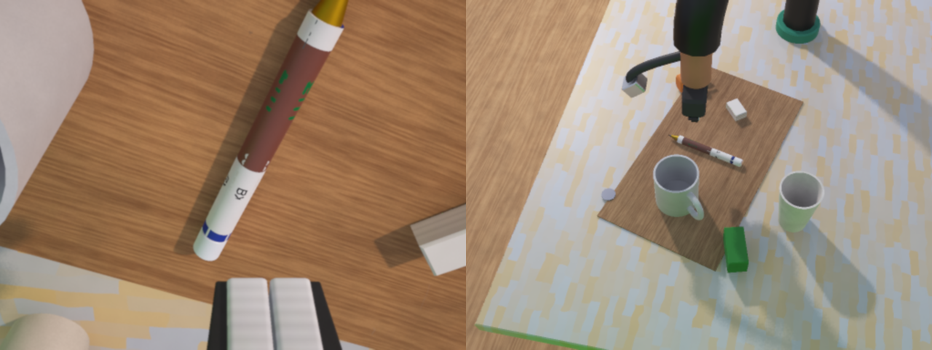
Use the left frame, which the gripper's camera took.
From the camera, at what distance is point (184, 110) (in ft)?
0.62

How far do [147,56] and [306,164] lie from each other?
0.08 m

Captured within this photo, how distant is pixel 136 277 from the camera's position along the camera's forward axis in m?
0.25

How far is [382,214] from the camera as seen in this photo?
220mm

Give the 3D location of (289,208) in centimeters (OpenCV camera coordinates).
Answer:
(2.6, 1.5, 21.8)

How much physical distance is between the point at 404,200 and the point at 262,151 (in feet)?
0.25

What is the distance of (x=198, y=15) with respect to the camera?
165mm

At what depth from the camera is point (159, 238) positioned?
23.1 cm

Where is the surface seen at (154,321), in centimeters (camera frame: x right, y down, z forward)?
(-4.6, 8.7, 27.6)

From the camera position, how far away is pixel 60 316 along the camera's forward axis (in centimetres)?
27.3

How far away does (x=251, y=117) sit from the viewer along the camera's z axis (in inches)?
7.46

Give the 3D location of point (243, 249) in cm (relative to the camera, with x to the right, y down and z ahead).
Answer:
(0.5, 3.8, 23.5)

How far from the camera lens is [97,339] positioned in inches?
11.30

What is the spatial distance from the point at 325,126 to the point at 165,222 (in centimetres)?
8.8

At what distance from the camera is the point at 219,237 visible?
0.694 feet
